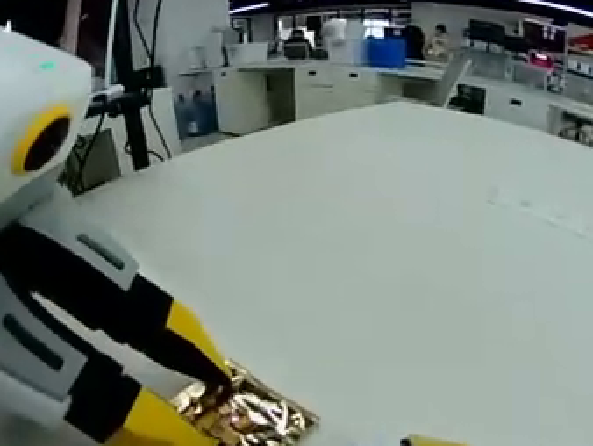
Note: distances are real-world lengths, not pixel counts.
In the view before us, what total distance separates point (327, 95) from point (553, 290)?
2.649 m

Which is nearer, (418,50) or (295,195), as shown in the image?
(295,195)

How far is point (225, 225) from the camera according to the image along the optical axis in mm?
338

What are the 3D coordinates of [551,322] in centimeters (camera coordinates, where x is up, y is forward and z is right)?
(-5.9, 19.5, 16.9)

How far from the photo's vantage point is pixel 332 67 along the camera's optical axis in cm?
257.6

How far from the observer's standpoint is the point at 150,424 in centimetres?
11.2

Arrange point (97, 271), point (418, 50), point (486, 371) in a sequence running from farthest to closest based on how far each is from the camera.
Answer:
point (418, 50) > point (486, 371) > point (97, 271)

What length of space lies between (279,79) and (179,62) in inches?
47.68

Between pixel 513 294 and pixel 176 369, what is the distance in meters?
0.223

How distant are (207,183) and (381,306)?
0.971ft

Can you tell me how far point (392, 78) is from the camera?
2457 mm

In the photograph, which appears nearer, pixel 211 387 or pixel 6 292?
pixel 6 292

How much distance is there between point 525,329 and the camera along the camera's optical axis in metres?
0.192

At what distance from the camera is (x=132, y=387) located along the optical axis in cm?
11.6

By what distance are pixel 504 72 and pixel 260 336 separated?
13.705 ft

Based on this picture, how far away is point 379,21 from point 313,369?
605.1cm

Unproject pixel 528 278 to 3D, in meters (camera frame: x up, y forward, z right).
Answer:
(-0.036, 0.239, 0.177)

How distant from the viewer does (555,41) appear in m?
3.226

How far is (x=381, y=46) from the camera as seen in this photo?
2.514 metres

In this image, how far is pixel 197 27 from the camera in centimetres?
374.8

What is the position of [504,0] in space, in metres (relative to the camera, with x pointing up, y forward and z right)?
(3.459, 4.109, 2.951)

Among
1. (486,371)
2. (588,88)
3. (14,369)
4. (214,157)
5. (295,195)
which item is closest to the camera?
(14,369)

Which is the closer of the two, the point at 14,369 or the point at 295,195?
the point at 14,369
